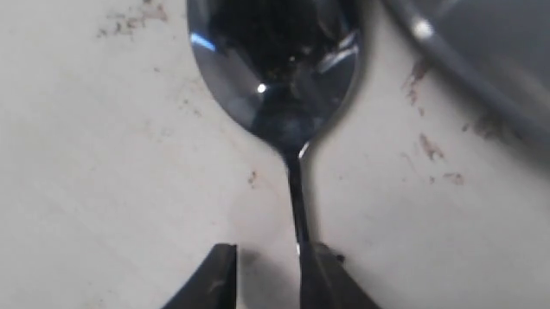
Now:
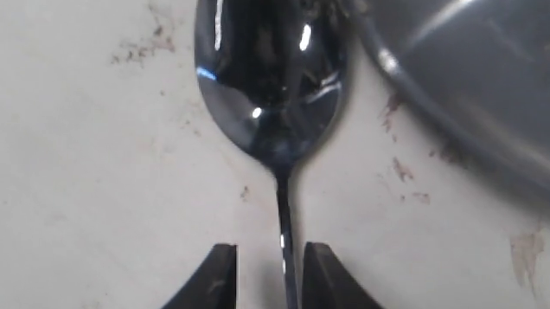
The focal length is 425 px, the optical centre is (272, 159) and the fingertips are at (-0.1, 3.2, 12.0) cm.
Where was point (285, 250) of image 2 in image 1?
[299, 238]
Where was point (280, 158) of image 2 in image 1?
[290, 139]
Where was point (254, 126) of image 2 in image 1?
[259, 103]
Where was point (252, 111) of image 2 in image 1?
[256, 85]
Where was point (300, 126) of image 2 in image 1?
[312, 101]
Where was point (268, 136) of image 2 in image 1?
[275, 113]
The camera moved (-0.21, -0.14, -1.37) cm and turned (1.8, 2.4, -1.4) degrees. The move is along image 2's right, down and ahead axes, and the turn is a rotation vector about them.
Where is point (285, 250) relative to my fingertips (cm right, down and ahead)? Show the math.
In image 1: (299, 238)
Lens distortion: small
With the camera's turn undone = (299, 238) rotated by (-1.8, -2.4, 1.4) degrees = (279, 252)
Parallax in x = 279 - 285 = -6 px, too small to triangulate
Depth by eye ≈ 13.3 cm
Right of the camera = (x - centre x) * depth / focal length = (285 - 272) * 13.3 / 425 = 0.4 cm
Down from the camera = (y - centre y) * depth / focal length = (250 - 159) * 13.3 / 425 = 2.8 cm
Offset = (right, down, depth) - fingertips = (0.4, 2.8, 13.3) - (-0.1, 3.2, 12.0) = (0.5, -0.4, 1.3) cm
Would closing now pinch that exact spot? maybe
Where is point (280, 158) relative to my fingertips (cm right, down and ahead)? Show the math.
In image 1: (290, 139)
Lens distortion: small
With the camera's turn undone = (290, 139) rotated by (-1.8, -2.4, 1.4) degrees = (272, 153)
Parallax in x = 272 - 280 = -8 px, too small to triangulate
Depth by eye ≈ 11.6 cm
Right of the camera = (x - centre x) * depth / focal length = (280 - 272) * 11.6 / 425 = 0.2 cm
Down from the camera = (y - centre y) * depth / focal length = (158 - 159) * 11.6 / 425 = 0.0 cm
Offset = (right, down, depth) - fingertips = (0.2, 0.0, 11.6) - (-0.1, 3.2, 12.0) = (0.3, -3.2, -0.4) cm
Would closing now pinch that exact spot? no
